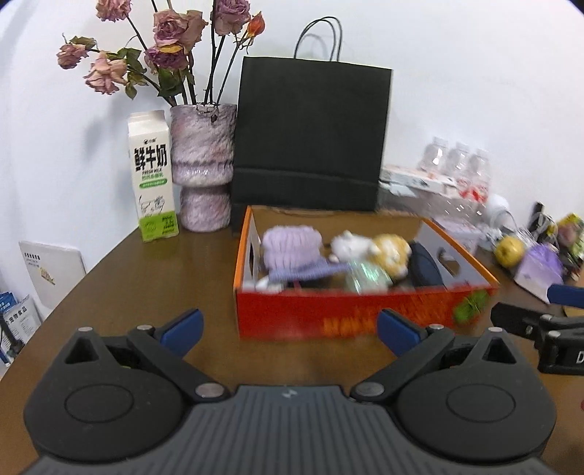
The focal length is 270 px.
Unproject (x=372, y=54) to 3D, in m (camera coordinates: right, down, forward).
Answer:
(0.165, -0.381, 0.437)

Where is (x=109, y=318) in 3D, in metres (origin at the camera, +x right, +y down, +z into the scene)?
(-0.226, 0.094, 0.276)

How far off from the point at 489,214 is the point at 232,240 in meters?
0.571

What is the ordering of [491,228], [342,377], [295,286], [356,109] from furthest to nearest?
[491,228] → [356,109] → [295,286] → [342,377]

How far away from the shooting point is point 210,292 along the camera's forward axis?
1.141 feet

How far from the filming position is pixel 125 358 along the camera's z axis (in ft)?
0.258

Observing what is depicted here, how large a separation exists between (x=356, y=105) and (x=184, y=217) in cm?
37.2

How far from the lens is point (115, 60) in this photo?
27.7 centimetres

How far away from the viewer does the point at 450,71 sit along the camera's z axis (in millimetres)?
431

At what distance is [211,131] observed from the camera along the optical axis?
0.415 m

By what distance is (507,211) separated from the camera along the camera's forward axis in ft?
1.594

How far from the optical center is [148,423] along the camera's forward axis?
0.042 m

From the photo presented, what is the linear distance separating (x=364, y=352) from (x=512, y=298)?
1.074 ft

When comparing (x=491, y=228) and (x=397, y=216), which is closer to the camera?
(x=397, y=216)

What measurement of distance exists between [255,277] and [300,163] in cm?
21.0

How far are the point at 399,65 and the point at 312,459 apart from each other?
61.2 cm

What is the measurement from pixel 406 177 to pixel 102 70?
522 mm

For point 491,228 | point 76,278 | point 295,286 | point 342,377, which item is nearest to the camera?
point 342,377

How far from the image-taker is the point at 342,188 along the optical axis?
1.487 feet

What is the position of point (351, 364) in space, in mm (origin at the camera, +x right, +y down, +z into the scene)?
(62, 125, 256)

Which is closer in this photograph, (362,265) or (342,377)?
(342,377)

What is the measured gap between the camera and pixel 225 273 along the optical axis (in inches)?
15.40
